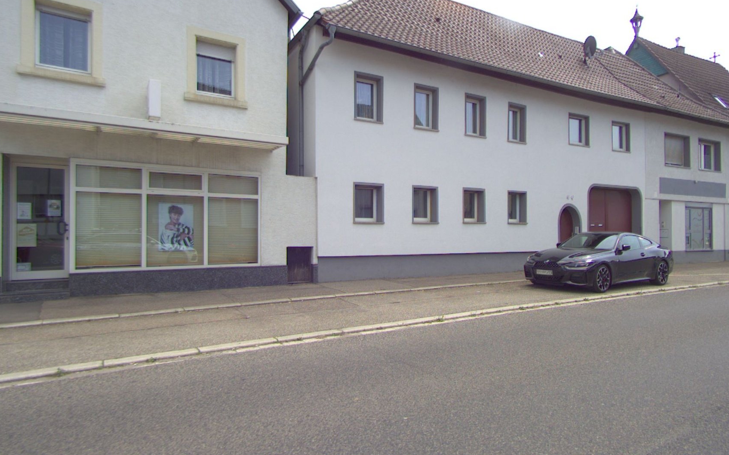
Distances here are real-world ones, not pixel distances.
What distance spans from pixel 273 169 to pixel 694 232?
19494 millimetres

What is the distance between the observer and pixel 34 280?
759cm

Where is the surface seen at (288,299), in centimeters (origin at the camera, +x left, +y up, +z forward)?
(150, -136, 830)

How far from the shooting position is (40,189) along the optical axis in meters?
10.1

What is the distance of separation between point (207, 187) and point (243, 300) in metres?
2.80

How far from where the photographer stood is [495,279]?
11.6m

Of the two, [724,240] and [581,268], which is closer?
[581,268]

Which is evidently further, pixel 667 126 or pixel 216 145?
pixel 667 126

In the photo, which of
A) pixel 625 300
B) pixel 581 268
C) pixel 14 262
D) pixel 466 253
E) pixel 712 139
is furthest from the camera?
pixel 712 139

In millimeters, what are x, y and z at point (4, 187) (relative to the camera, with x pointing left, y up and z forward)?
(6673, 704, 7605)

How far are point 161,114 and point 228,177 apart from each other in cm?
183

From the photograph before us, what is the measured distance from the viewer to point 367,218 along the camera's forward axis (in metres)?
11.6

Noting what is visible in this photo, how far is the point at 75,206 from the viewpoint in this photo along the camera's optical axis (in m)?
7.95

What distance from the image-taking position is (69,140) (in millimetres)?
7787

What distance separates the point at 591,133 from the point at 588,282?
8.17m

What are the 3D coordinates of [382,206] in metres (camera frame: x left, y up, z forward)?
(-0.50, 0.55, 11.51)

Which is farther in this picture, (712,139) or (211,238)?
(712,139)

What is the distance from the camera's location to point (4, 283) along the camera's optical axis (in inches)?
290

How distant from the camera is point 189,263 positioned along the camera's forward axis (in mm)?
8916

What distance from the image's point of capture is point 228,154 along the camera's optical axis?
9.38 metres

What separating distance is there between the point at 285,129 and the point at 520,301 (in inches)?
298

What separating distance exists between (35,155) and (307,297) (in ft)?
19.1

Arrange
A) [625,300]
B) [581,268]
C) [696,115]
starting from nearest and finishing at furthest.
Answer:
1. [625,300]
2. [581,268]
3. [696,115]
